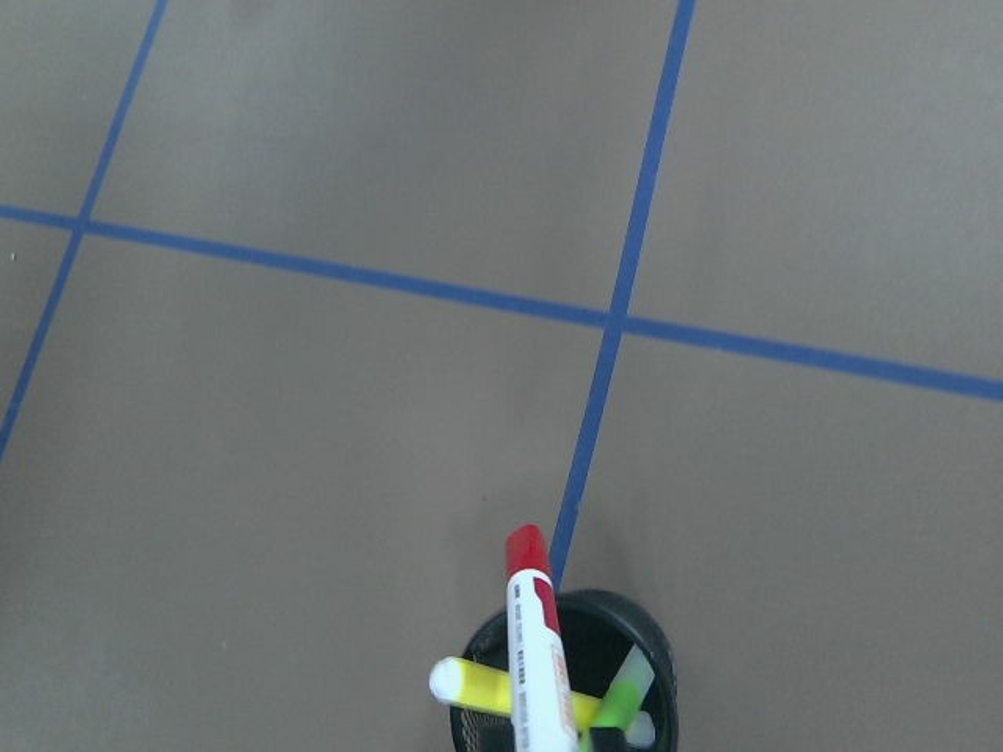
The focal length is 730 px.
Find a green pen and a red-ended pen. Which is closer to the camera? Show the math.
Green pen: pixel (632, 682), depth ≈ 32.7 cm
Red-ended pen: pixel (538, 669), depth ≈ 19.5 cm
Depths: 19.5 < 32.7
Answer: red-ended pen
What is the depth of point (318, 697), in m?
0.41
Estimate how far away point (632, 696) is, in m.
0.33
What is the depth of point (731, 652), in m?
0.36
